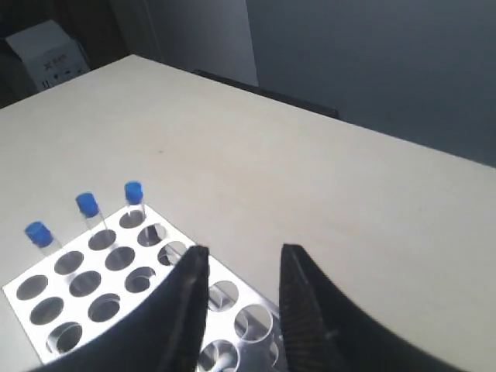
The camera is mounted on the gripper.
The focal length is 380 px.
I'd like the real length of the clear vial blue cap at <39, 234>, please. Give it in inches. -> 0.7 inches
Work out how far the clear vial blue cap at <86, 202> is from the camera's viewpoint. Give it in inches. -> 10.4 inches
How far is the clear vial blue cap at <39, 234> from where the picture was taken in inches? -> 9.6 inches
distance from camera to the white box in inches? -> 55.5 inches
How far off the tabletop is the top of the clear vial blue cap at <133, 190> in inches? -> 4.7 inches
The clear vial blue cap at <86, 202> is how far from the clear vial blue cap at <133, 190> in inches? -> 1.3 inches
